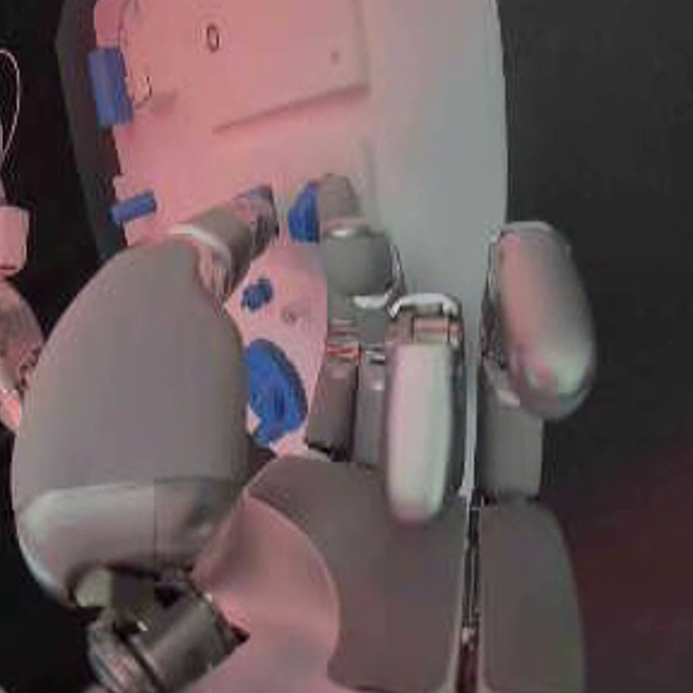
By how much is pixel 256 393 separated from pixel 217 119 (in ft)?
0.47

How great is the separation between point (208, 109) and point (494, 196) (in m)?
0.16

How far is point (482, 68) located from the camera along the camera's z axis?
8.9 centimetres

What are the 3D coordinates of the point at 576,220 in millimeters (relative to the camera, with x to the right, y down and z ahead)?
(79, -30, 94)

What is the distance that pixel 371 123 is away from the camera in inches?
4.60

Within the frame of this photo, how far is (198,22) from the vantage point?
0.13 meters

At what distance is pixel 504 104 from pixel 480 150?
1.5 cm

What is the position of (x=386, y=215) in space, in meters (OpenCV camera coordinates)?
(0.017, -0.043, 0.131)

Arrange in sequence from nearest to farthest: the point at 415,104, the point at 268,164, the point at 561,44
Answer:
1. the point at 561,44
2. the point at 415,104
3. the point at 268,164

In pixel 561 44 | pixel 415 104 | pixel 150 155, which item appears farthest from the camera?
pixel 150 155

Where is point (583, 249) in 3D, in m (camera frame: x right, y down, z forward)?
(0.083, -0.023, 0.097)

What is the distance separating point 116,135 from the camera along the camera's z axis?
25.4cm

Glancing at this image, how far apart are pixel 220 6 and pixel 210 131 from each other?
0.06 m

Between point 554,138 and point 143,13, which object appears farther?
point 143,13

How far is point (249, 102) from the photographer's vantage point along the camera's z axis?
0.14 m

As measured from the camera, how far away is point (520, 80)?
8.5cm

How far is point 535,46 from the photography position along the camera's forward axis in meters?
0.08

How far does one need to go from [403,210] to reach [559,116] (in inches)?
2.55

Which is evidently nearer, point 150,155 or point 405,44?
point 405,44

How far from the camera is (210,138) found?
16.8 cm

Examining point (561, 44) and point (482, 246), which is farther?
point (482, 246)

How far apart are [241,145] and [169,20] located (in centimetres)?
9.2

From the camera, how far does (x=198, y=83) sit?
151 millimetres
